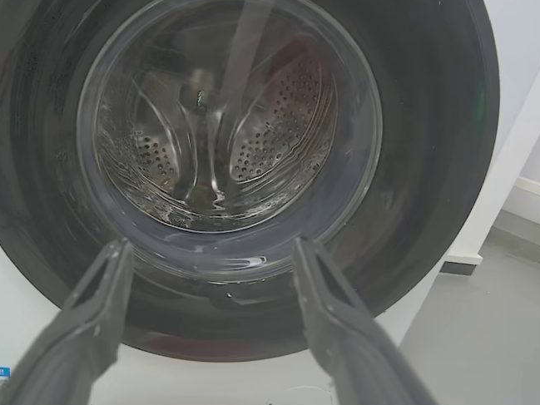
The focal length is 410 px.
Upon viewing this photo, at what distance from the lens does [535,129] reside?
126.5 cm

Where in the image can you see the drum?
(278, 125)

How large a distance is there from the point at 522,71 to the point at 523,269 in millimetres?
1333

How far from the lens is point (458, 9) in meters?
0.354

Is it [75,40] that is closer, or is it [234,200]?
[75,40]

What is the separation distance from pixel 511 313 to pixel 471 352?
0.974ft

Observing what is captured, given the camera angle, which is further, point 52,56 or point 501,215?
point 501,215

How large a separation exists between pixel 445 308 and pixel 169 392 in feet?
2.927

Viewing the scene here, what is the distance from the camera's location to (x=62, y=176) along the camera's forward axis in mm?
396

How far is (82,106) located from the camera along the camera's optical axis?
38.8 cm

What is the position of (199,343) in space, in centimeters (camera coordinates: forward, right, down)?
(46.2, -8.3, 16.6)

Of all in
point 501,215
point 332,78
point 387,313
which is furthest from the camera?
point 501,215

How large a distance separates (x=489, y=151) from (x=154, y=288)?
0.366 meters

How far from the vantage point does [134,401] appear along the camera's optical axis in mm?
558

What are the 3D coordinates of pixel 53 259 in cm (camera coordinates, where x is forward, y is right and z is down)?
(40.4, -22.8, 6.0)

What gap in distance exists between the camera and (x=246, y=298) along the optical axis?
0.460 m

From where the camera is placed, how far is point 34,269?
0.402 m

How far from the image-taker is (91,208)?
1.391 feet
